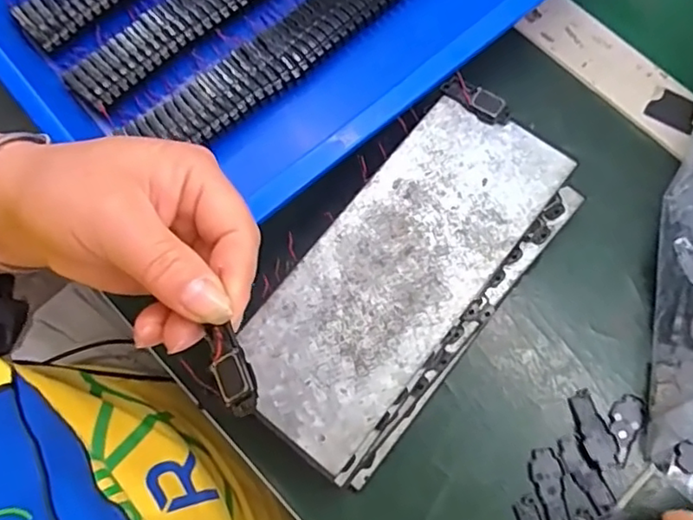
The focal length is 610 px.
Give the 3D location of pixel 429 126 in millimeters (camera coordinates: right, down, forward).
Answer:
(44, -71, 323)

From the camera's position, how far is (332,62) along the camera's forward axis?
1.225 feet

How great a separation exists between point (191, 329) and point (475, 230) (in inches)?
5.96

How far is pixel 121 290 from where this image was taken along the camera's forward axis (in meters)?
0.274

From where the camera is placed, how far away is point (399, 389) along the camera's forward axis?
0.287 meters

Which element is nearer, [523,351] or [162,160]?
[162,160]

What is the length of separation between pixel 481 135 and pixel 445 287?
86 mm

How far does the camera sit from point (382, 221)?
0.311m

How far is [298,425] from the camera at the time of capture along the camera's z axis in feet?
0.933

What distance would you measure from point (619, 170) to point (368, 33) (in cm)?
17.3

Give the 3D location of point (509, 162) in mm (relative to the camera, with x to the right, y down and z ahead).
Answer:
(85, -51, 317)

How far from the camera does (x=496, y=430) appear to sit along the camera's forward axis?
12.49 inches

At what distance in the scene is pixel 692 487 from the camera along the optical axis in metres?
0.306

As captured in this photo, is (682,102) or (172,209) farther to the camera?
(682,102)

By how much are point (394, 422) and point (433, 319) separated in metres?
0.056

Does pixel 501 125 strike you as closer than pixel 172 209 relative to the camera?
No

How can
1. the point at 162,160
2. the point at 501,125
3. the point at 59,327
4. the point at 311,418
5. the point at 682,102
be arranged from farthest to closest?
the point at 59,327 → the point at 682,102 → the point at 501,125 → the point at 311,418 → the point at 162,160

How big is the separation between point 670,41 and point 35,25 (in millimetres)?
404

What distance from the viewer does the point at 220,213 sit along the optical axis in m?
0.234

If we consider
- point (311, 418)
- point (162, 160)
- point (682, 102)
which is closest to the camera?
point (162, 160)

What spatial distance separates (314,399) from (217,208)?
0.348ft

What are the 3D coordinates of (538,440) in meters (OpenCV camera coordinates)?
(0.100, 0.094, 0.315)

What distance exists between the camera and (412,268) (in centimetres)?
30.3
